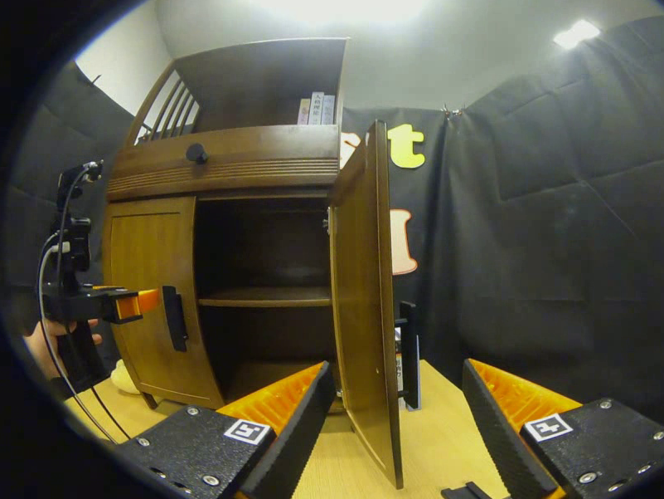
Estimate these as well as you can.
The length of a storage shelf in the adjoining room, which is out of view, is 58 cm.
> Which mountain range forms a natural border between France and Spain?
The Pyrenees
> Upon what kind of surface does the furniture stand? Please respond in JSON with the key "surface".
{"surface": "light wood-grain surface"}
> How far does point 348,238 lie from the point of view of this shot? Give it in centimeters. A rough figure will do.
34 centimetres
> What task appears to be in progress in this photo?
The grippers appear to be opening or closing the doors of a wooden cabinet.
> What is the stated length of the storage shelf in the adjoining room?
The stated length of the storage shelf is 58 cm.
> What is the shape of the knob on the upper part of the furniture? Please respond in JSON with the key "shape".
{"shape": "round"}
